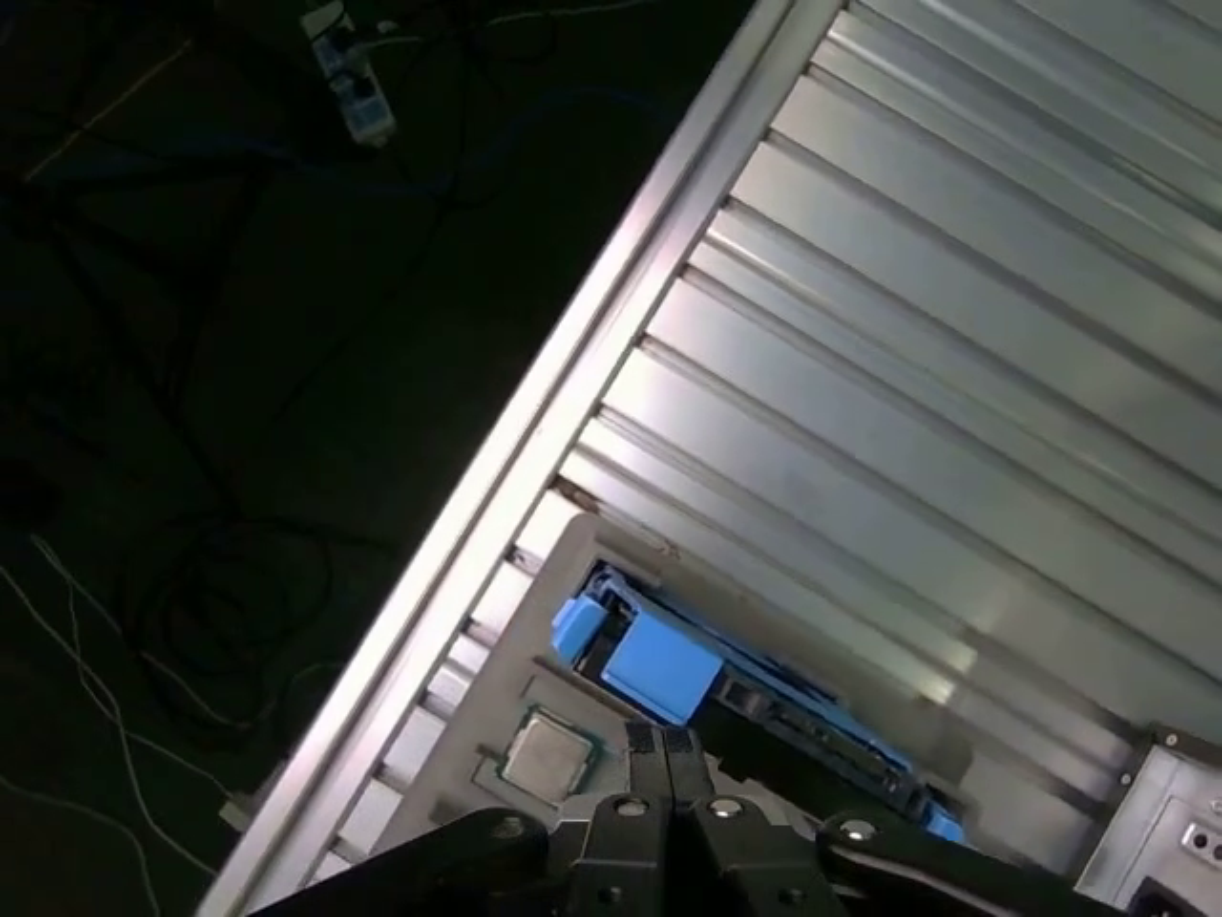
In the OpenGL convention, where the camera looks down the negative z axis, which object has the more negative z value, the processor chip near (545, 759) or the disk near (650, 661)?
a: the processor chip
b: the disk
a
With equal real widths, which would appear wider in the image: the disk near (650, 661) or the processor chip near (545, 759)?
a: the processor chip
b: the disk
b
